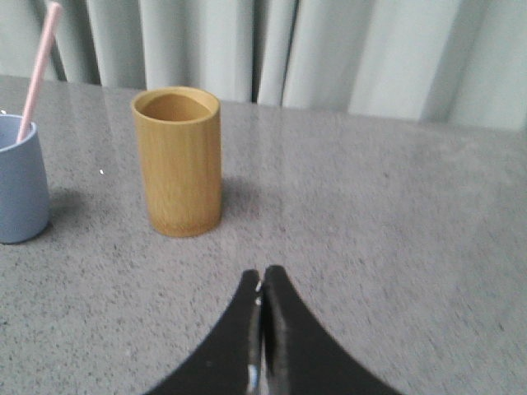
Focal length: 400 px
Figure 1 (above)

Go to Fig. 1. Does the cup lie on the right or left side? Left.
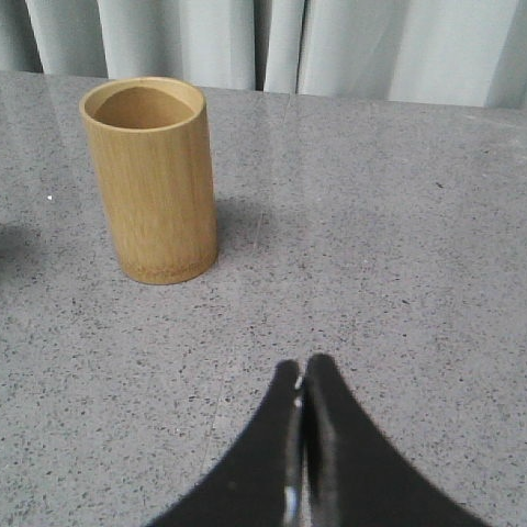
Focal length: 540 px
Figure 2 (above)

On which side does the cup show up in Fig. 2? Left.
